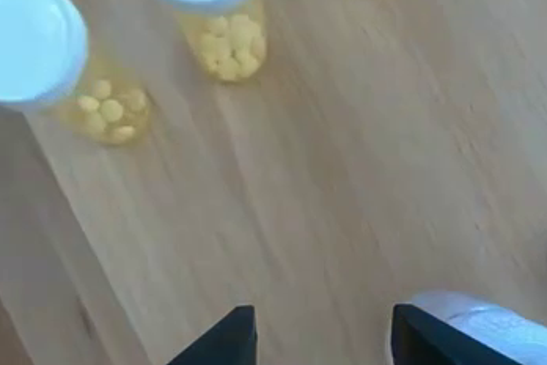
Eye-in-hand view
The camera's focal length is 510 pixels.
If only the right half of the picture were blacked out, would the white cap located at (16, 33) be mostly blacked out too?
No.

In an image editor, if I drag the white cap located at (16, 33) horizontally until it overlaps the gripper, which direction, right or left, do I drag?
Right.

